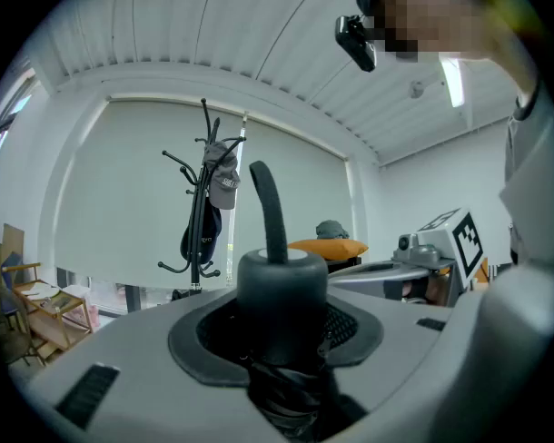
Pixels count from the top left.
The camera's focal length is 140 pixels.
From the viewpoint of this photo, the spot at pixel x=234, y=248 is 110.4 cm away.
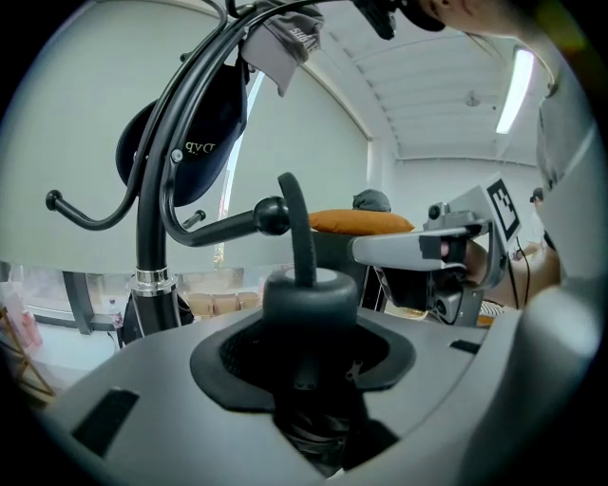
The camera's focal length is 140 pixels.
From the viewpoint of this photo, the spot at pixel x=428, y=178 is 195.7 cm away.
